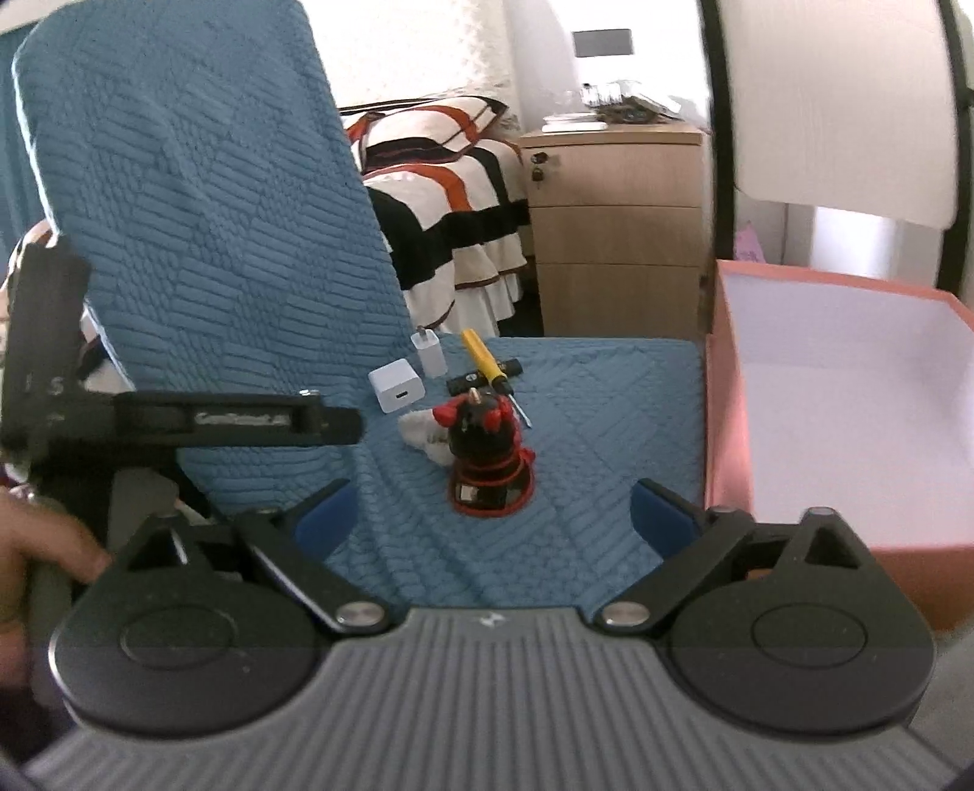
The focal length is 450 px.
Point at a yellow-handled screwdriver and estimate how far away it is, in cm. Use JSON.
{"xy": [481, 355], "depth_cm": 48.1}
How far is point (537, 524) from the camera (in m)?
0.32
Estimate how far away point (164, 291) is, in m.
0.29
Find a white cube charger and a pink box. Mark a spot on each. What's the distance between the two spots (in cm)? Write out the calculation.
White cube charger: pixel (397, 386), depth ≈ 46.9 cm
Pink box: pixel (840, 383), depth ≈ 37.7 cm
Gap in the image plane ≈ 47.2 cm
Depth gap = 46.9 − 37.7 = 9.2 cm
Straight-line distance = √(gap in the image plane² + depth gap²) = √(47.2² + 9.2²) = 48.1 cm
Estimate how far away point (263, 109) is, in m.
0.35
